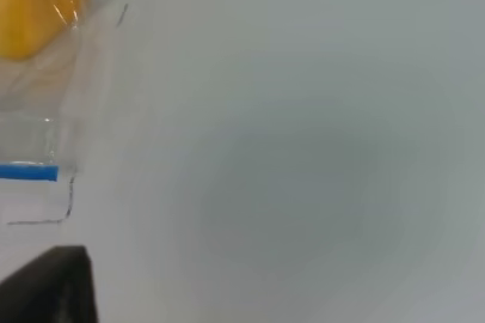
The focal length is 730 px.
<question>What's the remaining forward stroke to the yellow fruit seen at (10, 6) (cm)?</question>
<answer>38.9 cm</answer>
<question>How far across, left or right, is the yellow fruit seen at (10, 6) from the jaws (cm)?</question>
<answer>21.7 cm to the left</answer>
